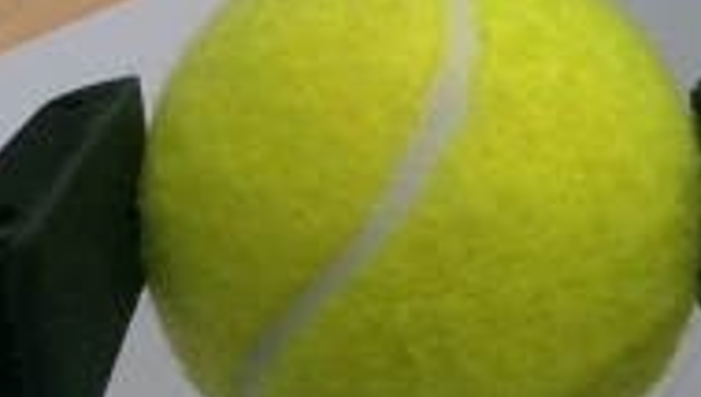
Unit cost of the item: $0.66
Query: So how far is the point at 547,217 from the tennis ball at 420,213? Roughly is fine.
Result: About 12 millimetres.
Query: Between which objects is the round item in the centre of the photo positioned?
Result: Between the dark gripper jaws
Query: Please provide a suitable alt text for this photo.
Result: A close-up of a yellow-green tennis ball with a pale curved seam, flanked by dark gripper jaws.
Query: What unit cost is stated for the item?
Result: The stated unit cost of the item is $0.66.
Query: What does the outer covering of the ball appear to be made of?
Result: The covering appears to be made of fuzzy felt.
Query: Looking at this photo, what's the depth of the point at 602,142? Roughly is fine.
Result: About 74 millimetres.
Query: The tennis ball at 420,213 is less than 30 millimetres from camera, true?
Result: No.
